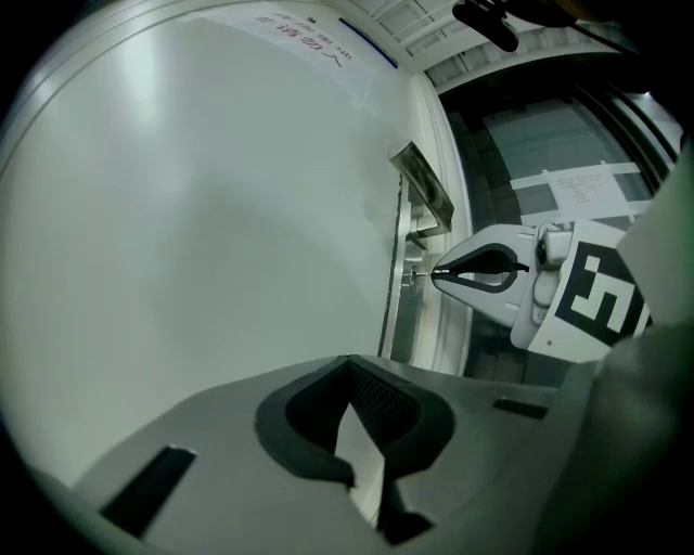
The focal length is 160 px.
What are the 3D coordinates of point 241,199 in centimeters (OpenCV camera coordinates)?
(-7.6, -5.3, 9.6)

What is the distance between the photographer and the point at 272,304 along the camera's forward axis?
0.109 m

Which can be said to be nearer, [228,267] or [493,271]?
[228,267]

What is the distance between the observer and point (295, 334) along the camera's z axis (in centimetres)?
11.8

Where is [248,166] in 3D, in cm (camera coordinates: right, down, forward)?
(-7.5, -8.2, 9.8)

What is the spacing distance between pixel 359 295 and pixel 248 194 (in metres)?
0.128

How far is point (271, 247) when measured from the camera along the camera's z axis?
111mm

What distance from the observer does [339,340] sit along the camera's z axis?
14.3 cm

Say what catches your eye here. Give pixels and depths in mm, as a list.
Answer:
- key [434, 272]: 177 mm

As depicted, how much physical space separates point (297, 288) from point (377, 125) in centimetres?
27.3

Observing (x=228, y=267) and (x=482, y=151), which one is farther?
(x=482, y=151)

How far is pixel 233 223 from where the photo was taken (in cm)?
9.4

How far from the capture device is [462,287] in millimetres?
147

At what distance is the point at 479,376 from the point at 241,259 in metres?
0.560

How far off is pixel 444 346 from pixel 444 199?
20.2 centimetres

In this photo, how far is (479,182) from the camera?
0.466 m

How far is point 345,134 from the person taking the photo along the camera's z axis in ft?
0.522

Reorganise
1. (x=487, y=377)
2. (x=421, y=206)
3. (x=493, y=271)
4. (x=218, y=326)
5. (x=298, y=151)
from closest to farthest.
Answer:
(x=218, y=326) → (x=298, y=151) → (x=493, y=271) → (x=421, y=206) → (x=487, y=377)
